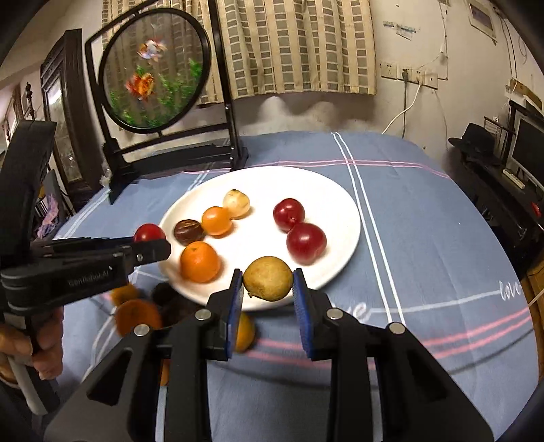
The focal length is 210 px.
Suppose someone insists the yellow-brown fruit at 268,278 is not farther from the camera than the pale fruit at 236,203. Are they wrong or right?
right
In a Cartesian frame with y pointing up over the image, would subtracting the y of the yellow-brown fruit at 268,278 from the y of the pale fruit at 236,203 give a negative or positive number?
positive
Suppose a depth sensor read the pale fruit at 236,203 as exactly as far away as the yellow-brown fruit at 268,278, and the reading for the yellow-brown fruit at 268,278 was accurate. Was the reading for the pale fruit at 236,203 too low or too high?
too low
